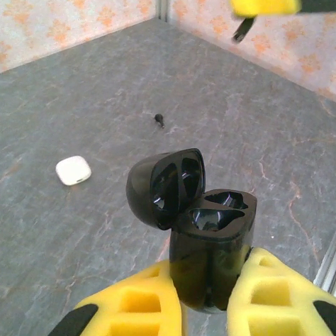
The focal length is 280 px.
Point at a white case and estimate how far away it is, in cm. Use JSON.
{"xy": [73, 169], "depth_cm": 41.9}
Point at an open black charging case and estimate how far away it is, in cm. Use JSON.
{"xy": [211, 240], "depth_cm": 6.8}
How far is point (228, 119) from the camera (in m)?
0.57
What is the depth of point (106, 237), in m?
0.38
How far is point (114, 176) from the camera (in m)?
0.44
